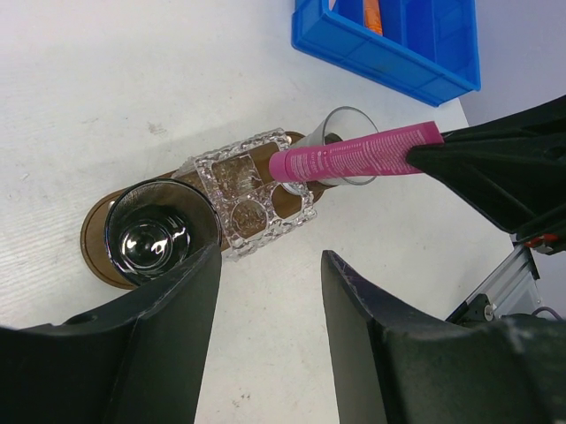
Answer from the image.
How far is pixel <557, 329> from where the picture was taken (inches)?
1.3 inches
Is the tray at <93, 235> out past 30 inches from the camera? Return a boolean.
False
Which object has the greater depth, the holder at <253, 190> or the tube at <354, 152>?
The holder
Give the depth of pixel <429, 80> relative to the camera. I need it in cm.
58.1 centimeters
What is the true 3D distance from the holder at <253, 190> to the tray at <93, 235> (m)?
0.154 meters
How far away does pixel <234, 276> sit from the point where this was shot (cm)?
41.4 centimeters
